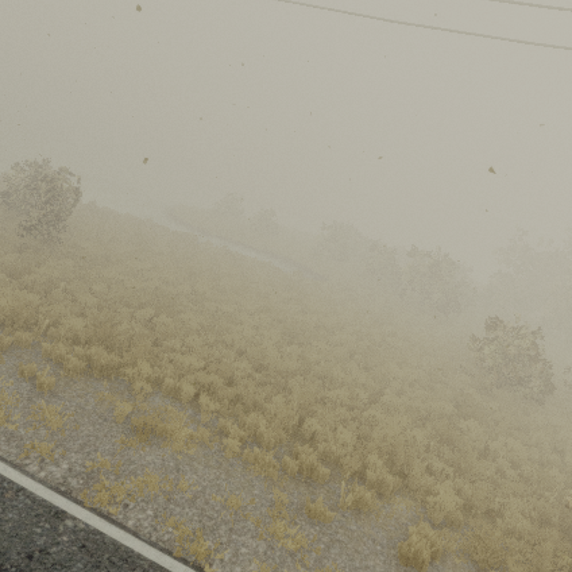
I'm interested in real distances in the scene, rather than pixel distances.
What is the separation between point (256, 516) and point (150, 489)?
1.64 metres

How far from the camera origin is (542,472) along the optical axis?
376 inches

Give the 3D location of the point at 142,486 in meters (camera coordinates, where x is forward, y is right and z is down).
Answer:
(6.60, -2.14, 2.94)

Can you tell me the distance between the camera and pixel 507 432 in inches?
465

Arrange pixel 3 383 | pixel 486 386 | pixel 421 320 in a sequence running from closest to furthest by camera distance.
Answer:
pixel 3 383, pixel 486 386, pixel 421 320

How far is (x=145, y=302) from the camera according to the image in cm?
1344

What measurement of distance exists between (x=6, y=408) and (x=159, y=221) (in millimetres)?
25183

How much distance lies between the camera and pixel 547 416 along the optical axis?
1399 cm

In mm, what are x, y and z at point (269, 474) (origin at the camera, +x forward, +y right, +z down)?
(7665, -300, 3195)

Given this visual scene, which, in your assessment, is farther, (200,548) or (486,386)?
(486,386)

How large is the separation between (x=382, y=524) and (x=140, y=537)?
3862mm

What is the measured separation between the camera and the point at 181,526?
19.8 ft

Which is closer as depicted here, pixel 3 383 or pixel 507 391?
pixel 3 383

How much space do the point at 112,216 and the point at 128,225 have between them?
213cm

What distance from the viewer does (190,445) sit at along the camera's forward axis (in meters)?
7.72

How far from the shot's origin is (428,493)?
839 centimetres

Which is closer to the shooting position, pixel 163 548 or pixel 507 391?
pixel 163 548

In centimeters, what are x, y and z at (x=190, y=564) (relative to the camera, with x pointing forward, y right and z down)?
(553, -117, 338)

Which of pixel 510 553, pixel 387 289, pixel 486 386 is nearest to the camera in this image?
pixel 510 553

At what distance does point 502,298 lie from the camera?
94.0ft

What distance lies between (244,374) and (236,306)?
477cm

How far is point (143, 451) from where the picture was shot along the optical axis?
24.1ft
